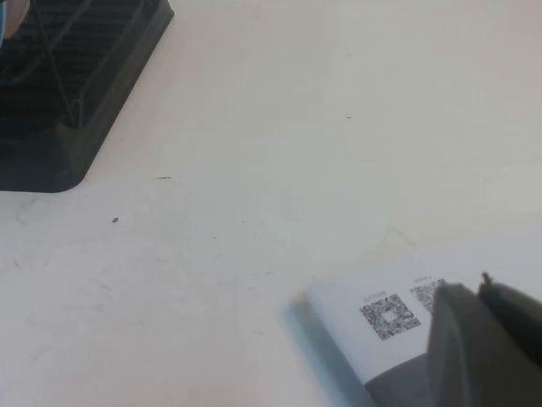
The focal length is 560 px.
What margin of depth does point (37,53) have over point (521,188)? Tell me briefly. The range offset of point (37,53) beyond point (521,188) is 6.8 cm.
Is distance camera to point (310,3) smaller than 100 cm? Answer yes or no. Yes
In terms of depth, which comes first from the camera: point (353,283) or point (397,24)? Tell me briefly. Looking at point (353,283) and point (397,24), what sits nearer the lens is point (353,283).
Which is closer: point (141,308), point (518,130)? Tell me briefly. Measured from the camera, the closer of point (141,308) and point (518,130) is point (141,308).
Find the distance between point (310,3) and point (353,283). Tell me briefly. From point (310,3) to point (353,283) it is 41.1 cm.
Estimate, in the real 3D scene, the distance from point (518,130) to point (141,308). Tell me briefly. In the real scene, point (518,130) and point (141,308) are separated by 28.6 cm, point to point.
